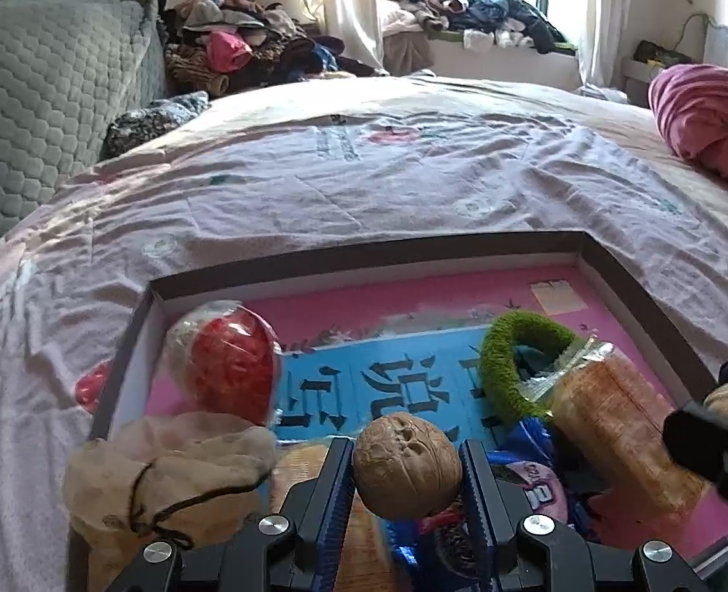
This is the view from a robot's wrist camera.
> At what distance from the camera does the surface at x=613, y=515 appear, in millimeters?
123 millimeters.
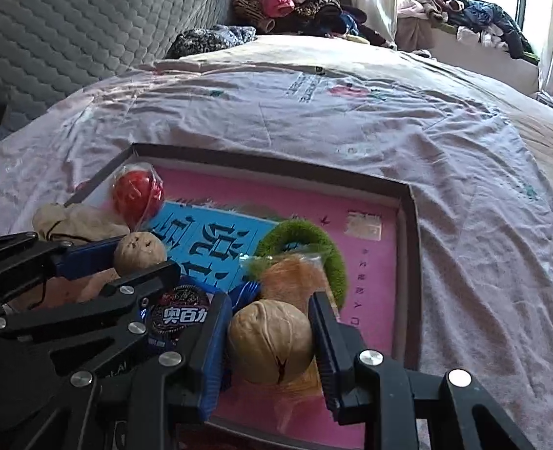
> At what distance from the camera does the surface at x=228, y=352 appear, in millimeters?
98 millimeters.
